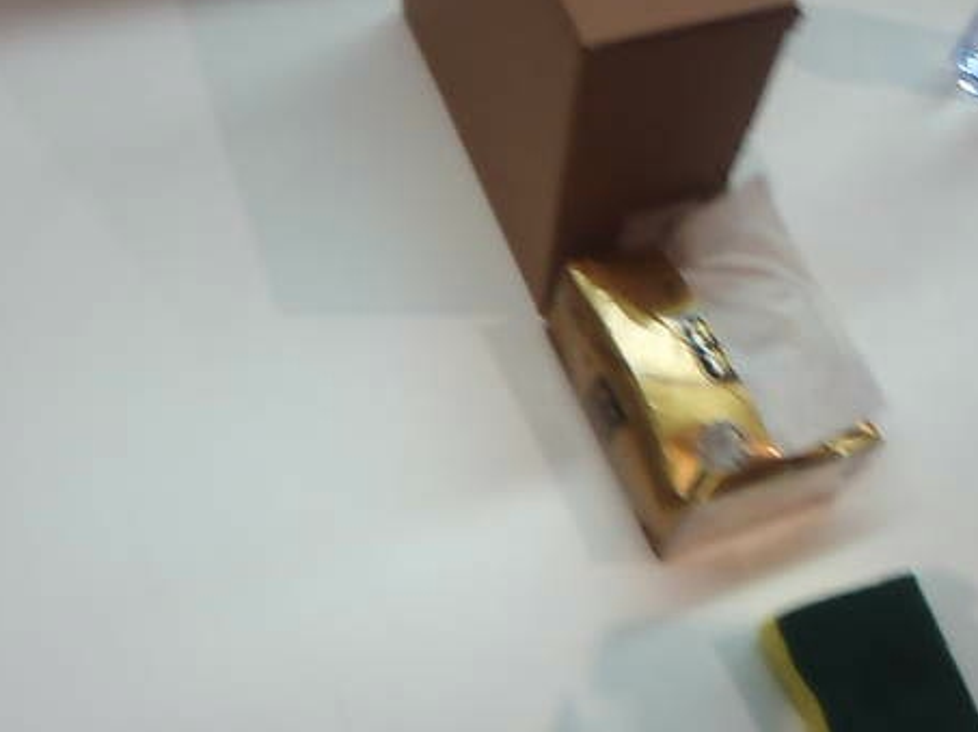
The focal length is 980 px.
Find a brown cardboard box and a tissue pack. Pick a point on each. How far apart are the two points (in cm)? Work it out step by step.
Brown cardboard box: at (601, 39), depth ≈ 35.3 cm
Tissue pack: at (698, 461), depth ≈ 40.8 cm
Offset across the image ≈ 15.9 cm
Depth offset = 40.8 - 35.3 = 5.5 cm
Total distance = √(offset across the image² + depth offset²) = √(15.9² + 5.5²) = 16.8 cm
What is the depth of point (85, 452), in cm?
43.6
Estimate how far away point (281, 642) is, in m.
0.41
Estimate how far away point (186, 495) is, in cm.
43.3
